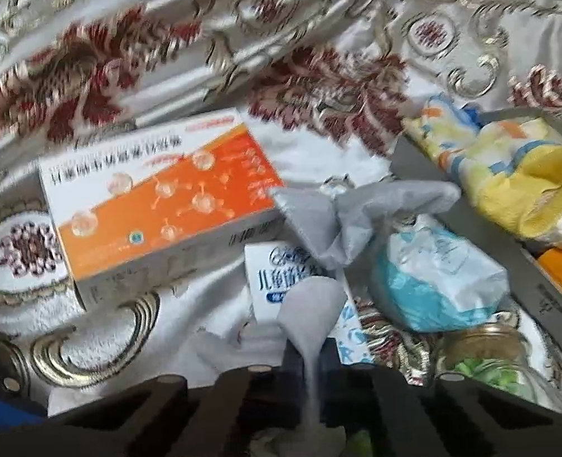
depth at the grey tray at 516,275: 23.2 centimetres
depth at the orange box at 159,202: 20.2 centimetres
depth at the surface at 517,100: 42.0 centimetres
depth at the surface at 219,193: 21.5 centimetres
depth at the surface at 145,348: 19.0 centimetres
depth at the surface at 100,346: 18.4 centimetres
